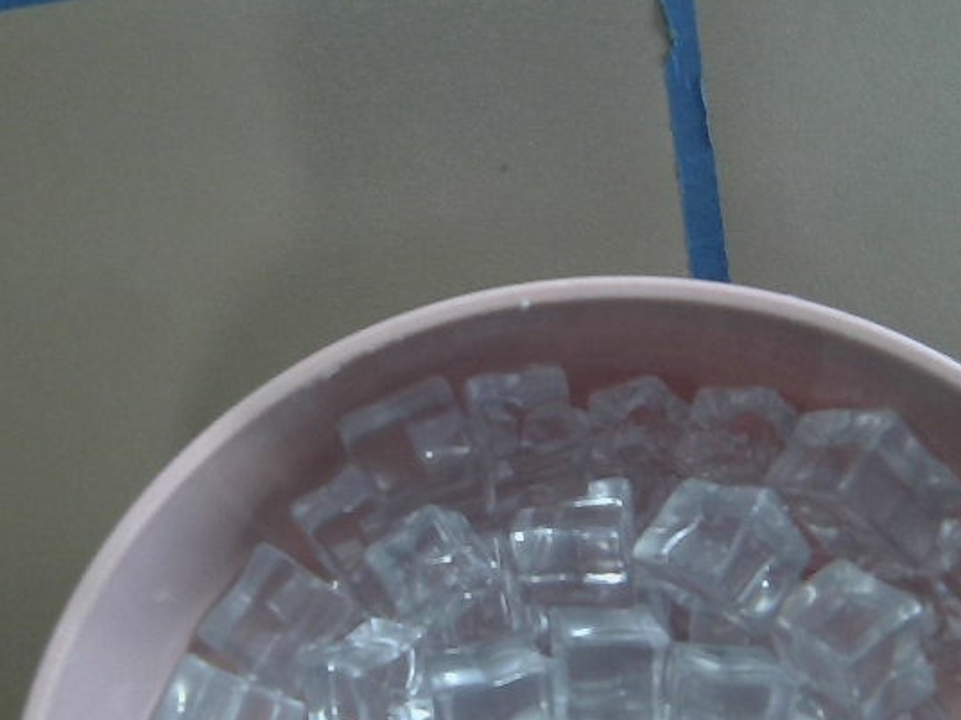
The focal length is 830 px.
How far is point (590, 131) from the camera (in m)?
0.224
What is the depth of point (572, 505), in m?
0.175
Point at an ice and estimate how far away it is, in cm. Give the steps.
Position in the image: (280, 611)
Edge pixels: (241, 673), (314, 575)
Size in the image = sqrt((314 - 241)^2 + (673 - 575)^2) = 122 px
Real size: about 2.5 cm
Distance = focal length * real size / size in the image = 830 * 2.5 / 122 = 17.0 cm
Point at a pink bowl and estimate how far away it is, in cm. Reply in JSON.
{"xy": [176, 548], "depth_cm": 14.7}
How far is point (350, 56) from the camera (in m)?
0.228
